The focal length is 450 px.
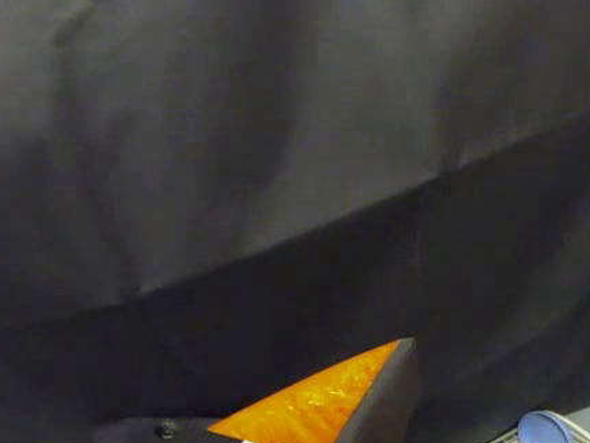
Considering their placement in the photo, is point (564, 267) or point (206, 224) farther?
point (564, 267)

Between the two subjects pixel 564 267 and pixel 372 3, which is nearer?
pixel 372 3

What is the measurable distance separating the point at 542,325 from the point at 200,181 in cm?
66.5

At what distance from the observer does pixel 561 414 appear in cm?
110.7

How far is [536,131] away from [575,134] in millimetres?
97

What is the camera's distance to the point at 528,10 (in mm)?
477

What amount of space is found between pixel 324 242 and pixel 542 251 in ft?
1.359

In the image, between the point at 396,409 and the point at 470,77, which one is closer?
the point at 396,409

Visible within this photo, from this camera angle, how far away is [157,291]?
398mm

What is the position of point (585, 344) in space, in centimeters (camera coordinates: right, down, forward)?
(65.0, 36.4, 85.3)

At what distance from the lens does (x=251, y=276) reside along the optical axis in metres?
0.431

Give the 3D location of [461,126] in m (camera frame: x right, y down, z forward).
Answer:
(0.191, -0.127, 0.478)

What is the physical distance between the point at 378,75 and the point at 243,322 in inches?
12.50

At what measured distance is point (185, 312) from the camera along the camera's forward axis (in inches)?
16.41

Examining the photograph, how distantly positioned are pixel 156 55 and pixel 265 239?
0.211 metres

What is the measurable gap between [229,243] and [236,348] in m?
0.131

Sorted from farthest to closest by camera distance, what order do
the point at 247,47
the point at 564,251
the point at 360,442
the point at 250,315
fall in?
the point at 564,251
the point at 250,315
the point at 247,47
the point at 360,442

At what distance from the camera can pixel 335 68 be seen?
1.367 feet

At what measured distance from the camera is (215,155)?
392 millimetres

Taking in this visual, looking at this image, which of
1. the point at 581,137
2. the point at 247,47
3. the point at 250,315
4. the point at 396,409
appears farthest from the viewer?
the point at 581,137

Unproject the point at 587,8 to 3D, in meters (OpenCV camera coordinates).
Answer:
(0.445, -0.405, 0.523)

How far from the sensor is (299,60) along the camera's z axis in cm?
40.4

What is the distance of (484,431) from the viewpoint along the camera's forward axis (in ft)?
2.948
